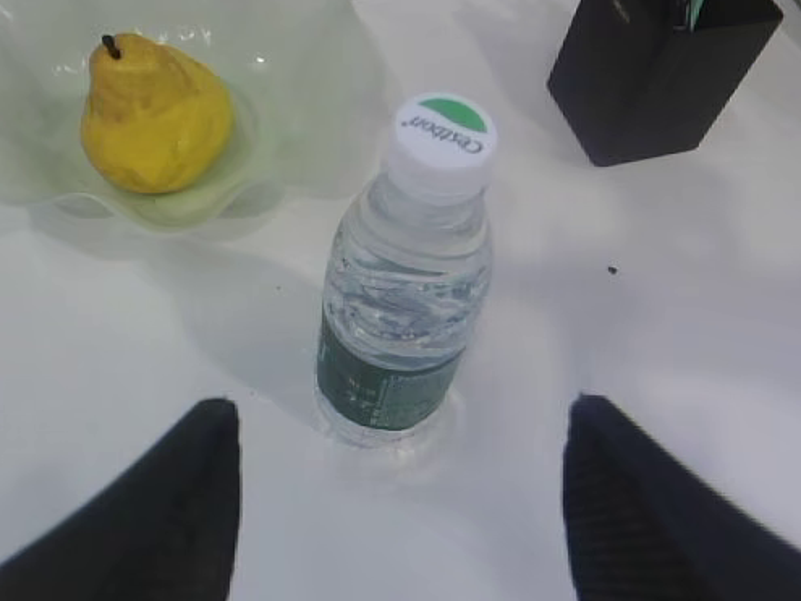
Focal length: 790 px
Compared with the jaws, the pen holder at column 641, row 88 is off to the right.
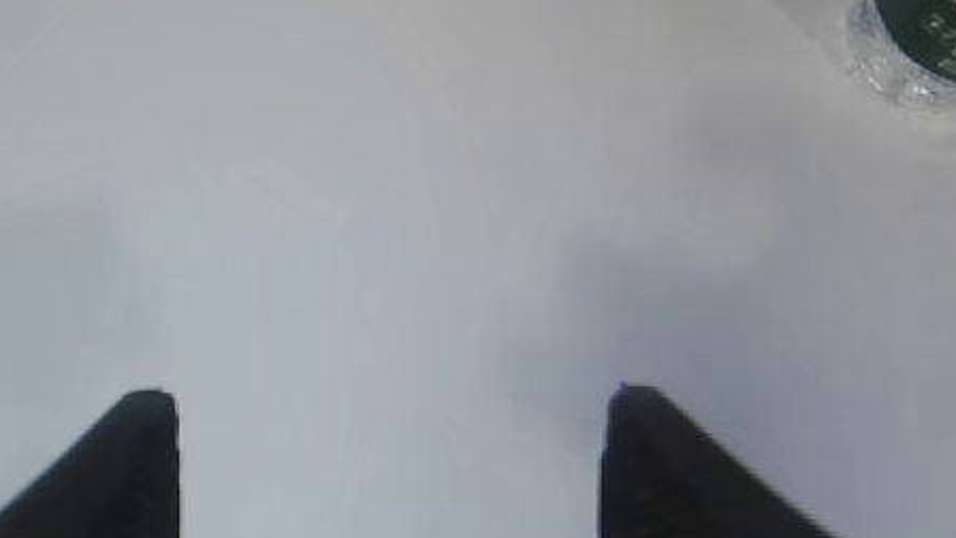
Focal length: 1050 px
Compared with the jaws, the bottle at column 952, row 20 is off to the right.
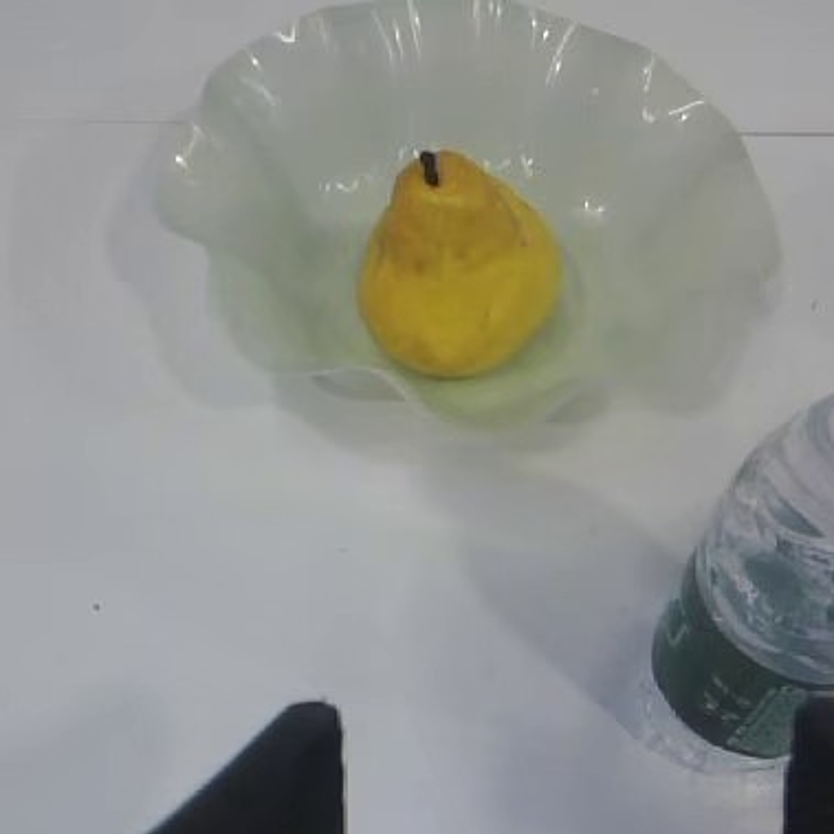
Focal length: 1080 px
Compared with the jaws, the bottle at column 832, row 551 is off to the right.
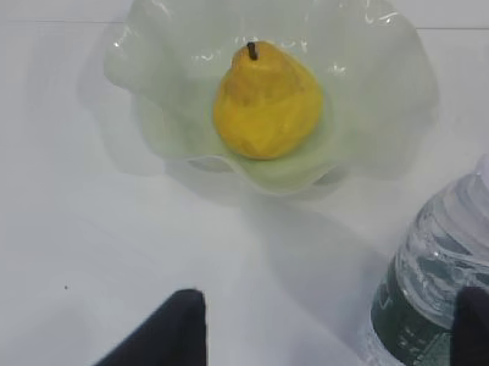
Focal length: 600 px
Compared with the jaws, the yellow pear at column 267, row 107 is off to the left.
